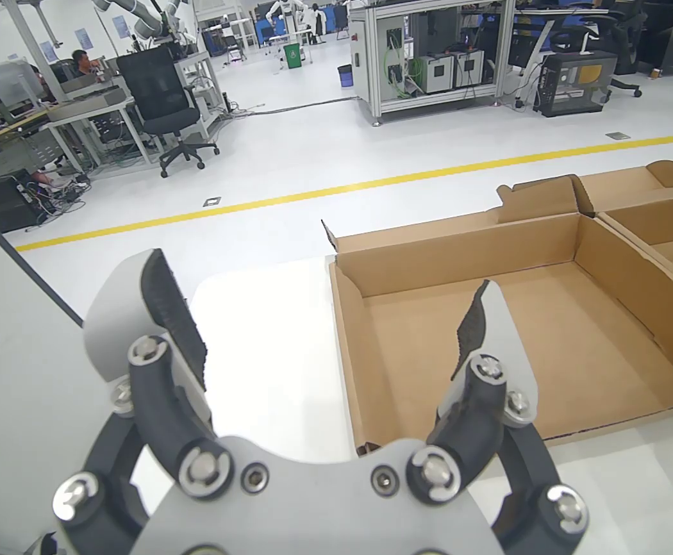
Can you tell how far the surface at column 105, row 503 is from the camera, in inches? Tell me briefly. Answer: It's about 2.4 inches away.
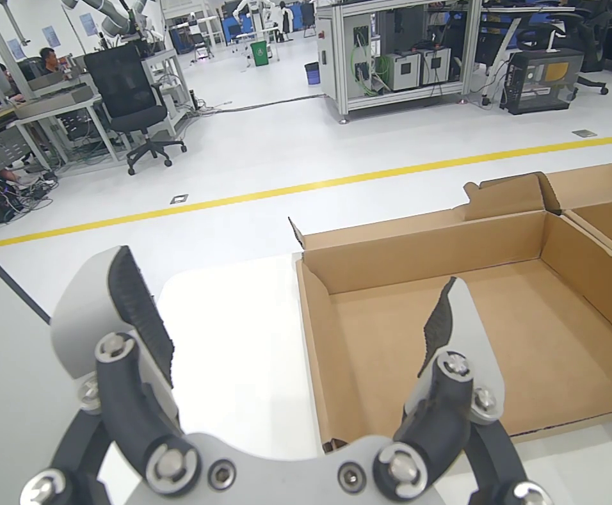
Can you tell how far the surface at column 76, row 186 is from the camera, in inches? Tell me briefly. Answer: It's about 109.7 inches away.
